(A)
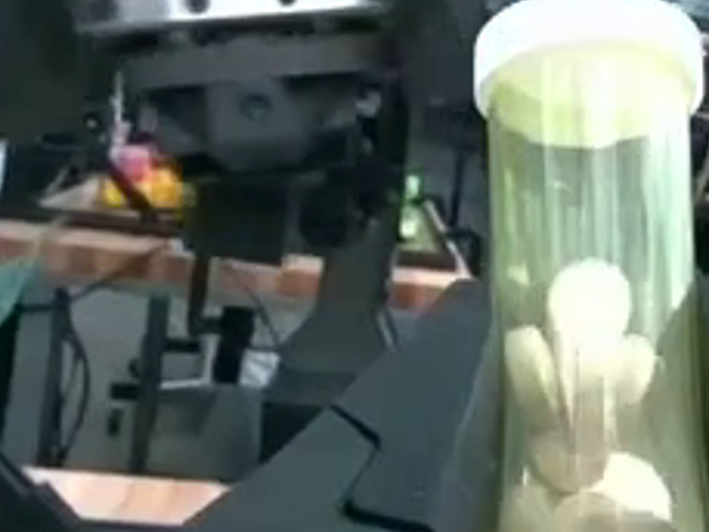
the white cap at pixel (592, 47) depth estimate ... 99 millimeters
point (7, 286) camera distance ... 566 millimeters
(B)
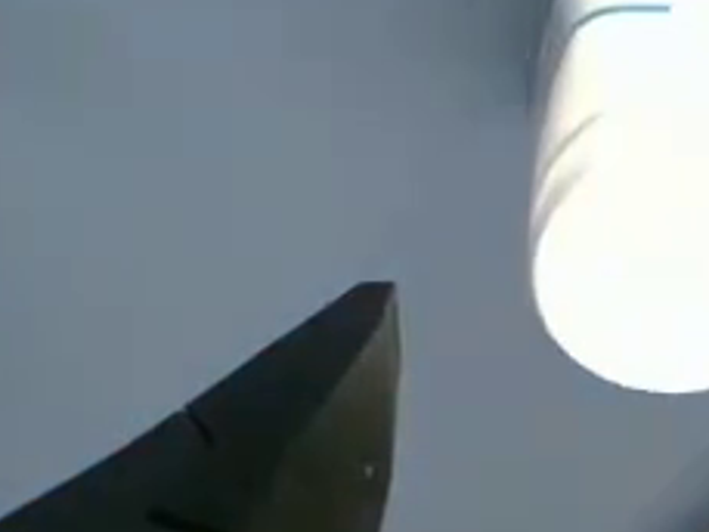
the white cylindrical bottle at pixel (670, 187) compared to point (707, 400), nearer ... the white cylindrical bottle at pixel (670, 187)
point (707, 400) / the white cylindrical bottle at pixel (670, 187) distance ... 140 millimeters
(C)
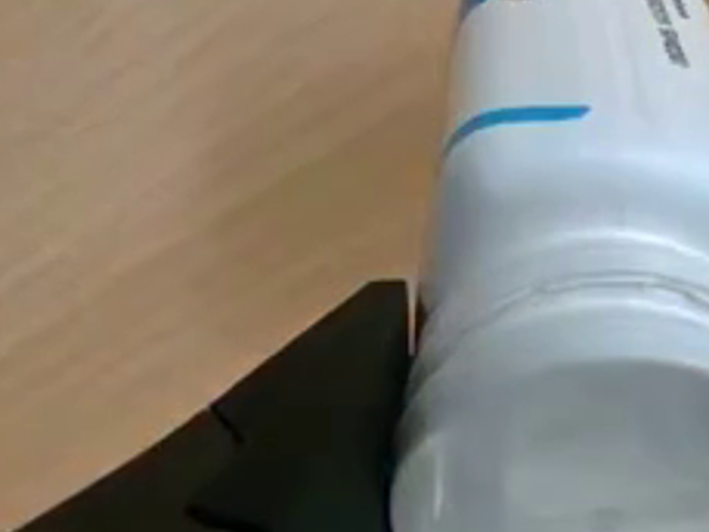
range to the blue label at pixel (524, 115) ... 103 millimeters
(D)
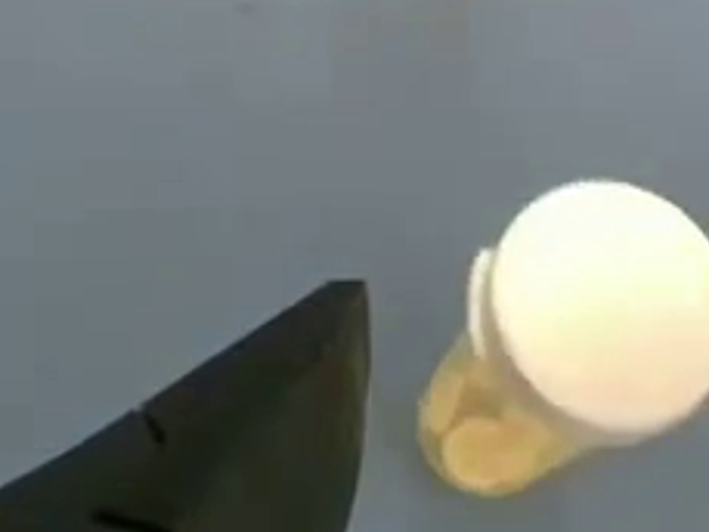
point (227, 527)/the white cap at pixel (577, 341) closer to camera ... point (227, 527)
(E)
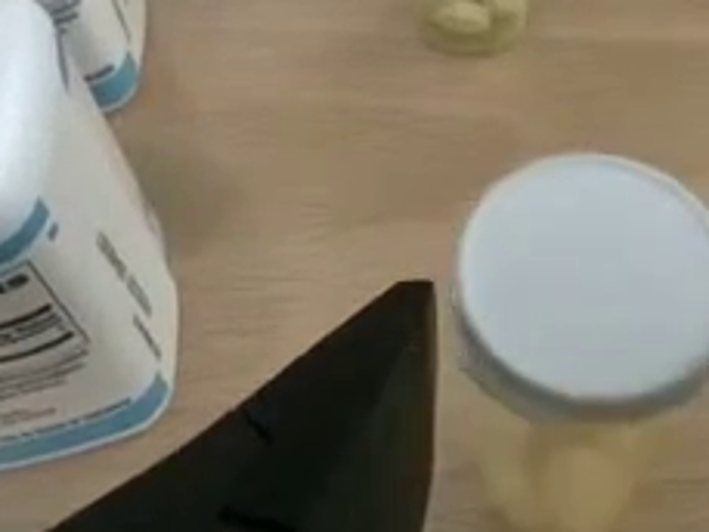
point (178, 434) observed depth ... 159 millimeters
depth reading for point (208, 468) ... 69 millimeters
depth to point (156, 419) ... 160 millimeters
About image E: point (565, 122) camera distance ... 178 millimeters
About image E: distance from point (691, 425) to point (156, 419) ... 81 millimeters
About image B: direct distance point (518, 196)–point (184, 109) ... 75 millimeters
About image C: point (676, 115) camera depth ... 101 millimeters
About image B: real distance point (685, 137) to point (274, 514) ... 79 millimeters
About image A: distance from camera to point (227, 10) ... 228 millimeters
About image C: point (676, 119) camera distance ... 100 millimeters
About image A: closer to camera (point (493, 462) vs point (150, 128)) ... point (493, 462)
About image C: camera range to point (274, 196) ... 198 millimeters
